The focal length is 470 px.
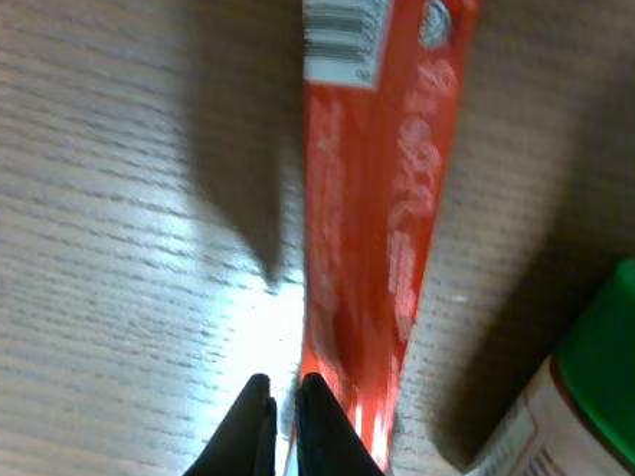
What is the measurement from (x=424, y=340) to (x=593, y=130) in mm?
60

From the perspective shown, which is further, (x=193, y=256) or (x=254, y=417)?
(x=193, y=256)

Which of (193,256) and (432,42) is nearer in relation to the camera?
(432,42)

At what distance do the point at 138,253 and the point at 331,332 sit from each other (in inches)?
1.92

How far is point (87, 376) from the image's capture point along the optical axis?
4.80 inches

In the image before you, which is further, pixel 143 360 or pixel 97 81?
pixel 143 360

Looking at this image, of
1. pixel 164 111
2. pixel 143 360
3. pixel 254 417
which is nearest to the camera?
pixel 254 417

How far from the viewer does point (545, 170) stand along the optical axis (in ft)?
0.338

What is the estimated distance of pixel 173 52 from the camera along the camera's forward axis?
9.0cm

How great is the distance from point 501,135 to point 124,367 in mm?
108

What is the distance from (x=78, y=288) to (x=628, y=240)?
0.130 m

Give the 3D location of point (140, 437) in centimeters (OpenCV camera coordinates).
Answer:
(-5.1, 5.8, 13.2)

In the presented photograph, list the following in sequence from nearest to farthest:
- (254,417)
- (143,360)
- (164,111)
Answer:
(254,417) < (164,111) < (143,360)

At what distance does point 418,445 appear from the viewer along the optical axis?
5.33 inches

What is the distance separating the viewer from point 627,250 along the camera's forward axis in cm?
11.2

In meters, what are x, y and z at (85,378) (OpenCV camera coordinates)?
(-0.063, 0.038, 0.122)

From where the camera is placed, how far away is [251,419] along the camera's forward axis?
7.2 cm

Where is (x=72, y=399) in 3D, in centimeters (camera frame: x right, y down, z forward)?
(-6.8, 4.5, 12.5)

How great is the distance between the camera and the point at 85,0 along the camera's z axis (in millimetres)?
85

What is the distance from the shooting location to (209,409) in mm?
128

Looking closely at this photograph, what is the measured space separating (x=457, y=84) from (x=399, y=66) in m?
0.012

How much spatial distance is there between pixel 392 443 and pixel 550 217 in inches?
2.92

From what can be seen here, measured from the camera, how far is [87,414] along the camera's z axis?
128 millimetres
